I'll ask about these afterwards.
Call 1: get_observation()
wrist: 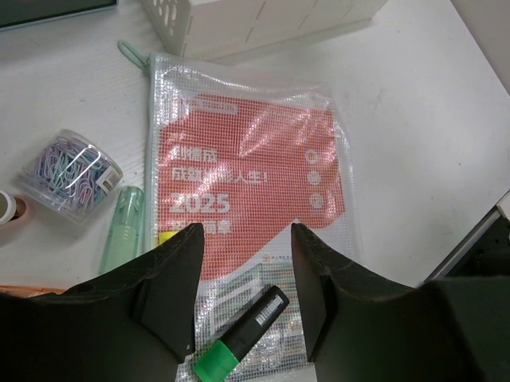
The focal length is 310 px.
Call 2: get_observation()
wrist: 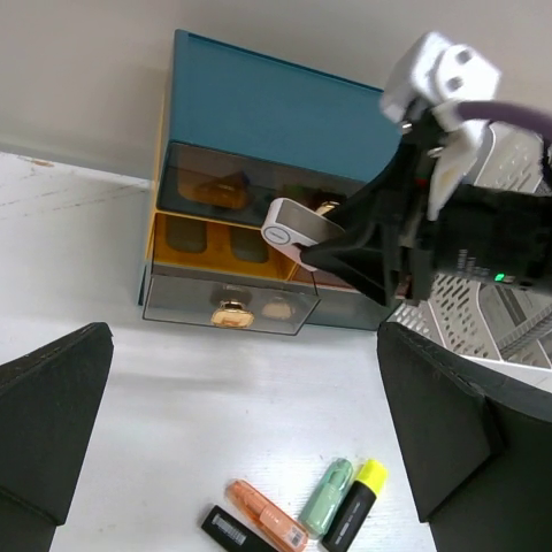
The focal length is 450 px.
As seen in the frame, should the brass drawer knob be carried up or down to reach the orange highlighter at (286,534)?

Down.

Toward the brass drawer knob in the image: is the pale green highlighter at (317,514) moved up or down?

Up.

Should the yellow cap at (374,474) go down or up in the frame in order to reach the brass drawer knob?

Up.

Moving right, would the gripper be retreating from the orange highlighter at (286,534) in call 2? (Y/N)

N.

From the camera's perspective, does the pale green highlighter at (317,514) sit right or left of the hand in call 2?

Right.

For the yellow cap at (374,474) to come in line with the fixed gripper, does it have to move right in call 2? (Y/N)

N.

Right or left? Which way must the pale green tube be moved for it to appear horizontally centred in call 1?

Right.

